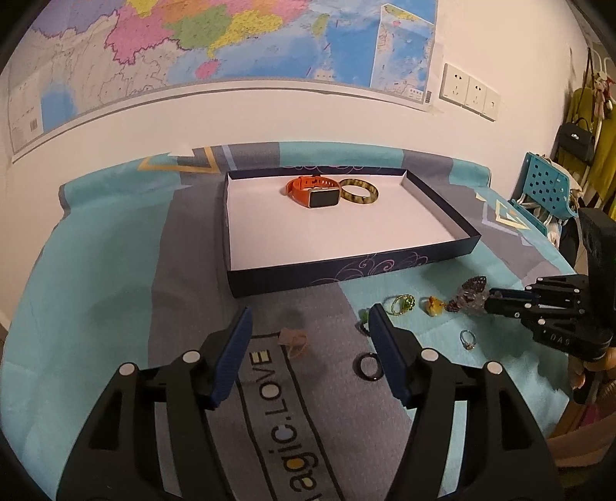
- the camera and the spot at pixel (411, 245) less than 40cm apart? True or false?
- True
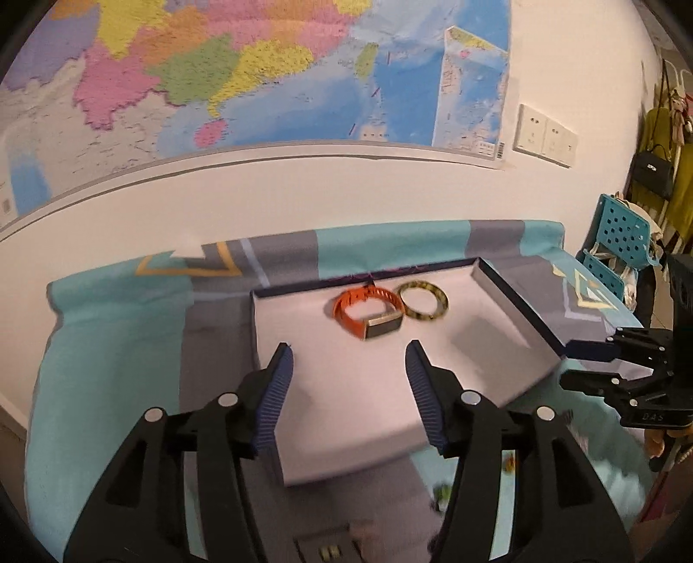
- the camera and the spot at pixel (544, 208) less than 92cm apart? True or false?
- True
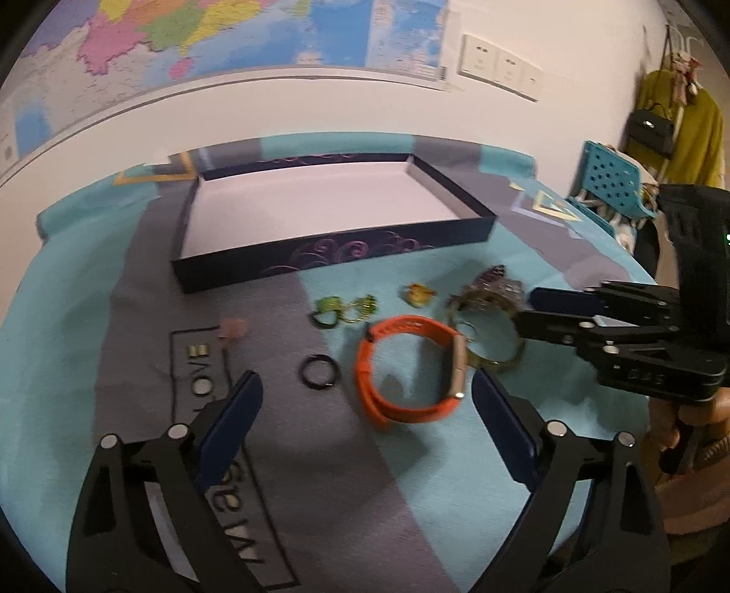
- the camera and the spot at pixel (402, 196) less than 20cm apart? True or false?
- False
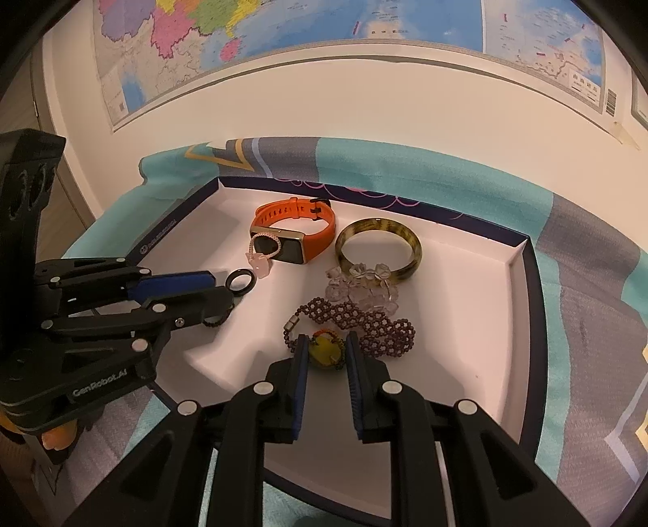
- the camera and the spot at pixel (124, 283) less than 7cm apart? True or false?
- False
